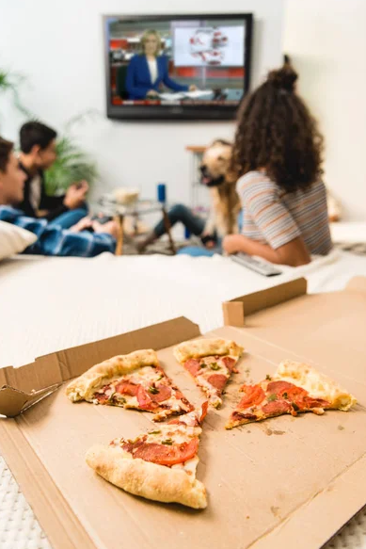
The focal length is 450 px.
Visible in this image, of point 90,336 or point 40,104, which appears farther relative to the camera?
point 40,104

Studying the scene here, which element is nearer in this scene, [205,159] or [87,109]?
[205,159]

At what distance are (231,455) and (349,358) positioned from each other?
34 cm

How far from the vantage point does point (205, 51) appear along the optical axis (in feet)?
12.6

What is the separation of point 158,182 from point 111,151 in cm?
52

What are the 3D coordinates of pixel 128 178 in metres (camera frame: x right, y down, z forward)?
(-0.52, -0.91, 4.29)

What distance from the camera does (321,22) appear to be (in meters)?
4.12

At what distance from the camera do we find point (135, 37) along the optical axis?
3.87m

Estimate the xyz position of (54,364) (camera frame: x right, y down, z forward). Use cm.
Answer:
(-20, 14, 69)

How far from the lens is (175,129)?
13.5ft

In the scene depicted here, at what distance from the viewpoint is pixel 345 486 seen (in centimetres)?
49

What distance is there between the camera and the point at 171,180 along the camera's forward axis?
14.0 feet

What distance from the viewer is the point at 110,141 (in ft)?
13.8

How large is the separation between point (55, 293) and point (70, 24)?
362 centimetres

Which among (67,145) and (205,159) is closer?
(205,159)

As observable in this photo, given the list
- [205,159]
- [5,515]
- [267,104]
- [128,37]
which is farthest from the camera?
[128,37]

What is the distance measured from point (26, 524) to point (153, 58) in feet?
13.2

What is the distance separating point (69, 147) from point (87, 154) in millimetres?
214

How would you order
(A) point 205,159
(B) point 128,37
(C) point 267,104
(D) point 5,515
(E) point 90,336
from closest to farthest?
(D) point 5,515, (E) point 90,336, (C) point 267,104, (A) point 205,159, (B) point 128,37

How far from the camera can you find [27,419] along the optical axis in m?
0.61

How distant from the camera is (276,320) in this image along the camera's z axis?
0.93 meters

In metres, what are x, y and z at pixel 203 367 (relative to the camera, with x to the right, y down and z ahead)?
(0.03, 0.15, 0.73)

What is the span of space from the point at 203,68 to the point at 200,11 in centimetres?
45
